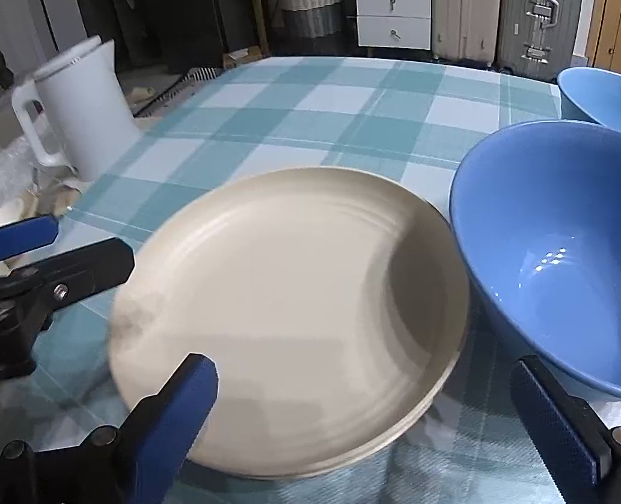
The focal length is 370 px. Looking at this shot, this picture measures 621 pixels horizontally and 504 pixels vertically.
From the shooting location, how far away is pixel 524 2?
3.846 feet

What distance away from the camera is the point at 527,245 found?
20.5 cm

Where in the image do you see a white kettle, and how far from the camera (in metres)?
(81, 112), 0.521 metres

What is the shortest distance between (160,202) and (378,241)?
0.24 meters

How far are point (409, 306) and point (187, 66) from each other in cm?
244.7

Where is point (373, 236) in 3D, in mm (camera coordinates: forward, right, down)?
(259, 44, -11)

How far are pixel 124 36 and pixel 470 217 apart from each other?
9.682ft

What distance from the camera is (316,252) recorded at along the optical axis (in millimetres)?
262

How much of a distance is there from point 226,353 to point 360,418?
0.09m

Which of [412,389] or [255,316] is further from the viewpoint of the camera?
[255,316]

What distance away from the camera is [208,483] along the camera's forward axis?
17.7cm

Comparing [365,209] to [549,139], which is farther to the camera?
[365,209]

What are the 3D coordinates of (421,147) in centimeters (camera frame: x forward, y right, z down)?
(34.5, 10.8, -10.5)

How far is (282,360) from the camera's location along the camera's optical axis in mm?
214

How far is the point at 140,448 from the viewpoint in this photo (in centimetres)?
6.8

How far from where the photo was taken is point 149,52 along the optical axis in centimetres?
220.4

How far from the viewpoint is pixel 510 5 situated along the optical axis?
121.8cm

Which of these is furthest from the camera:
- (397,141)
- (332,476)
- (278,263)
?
(397,141)
